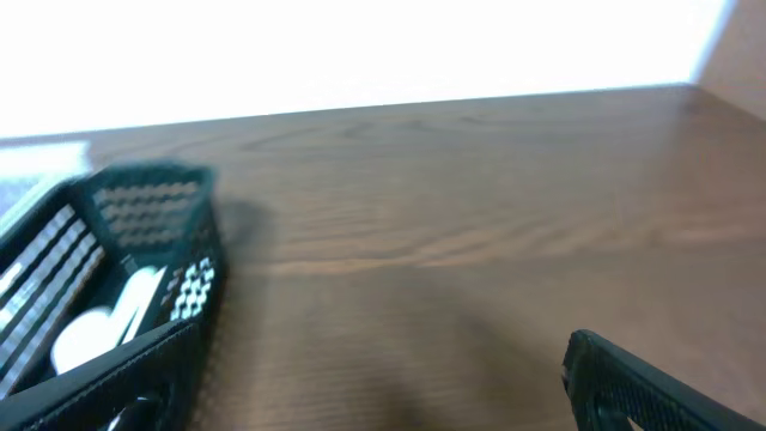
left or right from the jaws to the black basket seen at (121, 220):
Left
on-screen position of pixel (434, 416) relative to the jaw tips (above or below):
Below
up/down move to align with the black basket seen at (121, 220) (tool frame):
Down by 7.4 cm
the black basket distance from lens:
33.6 cm
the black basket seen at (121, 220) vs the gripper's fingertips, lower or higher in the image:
Higher
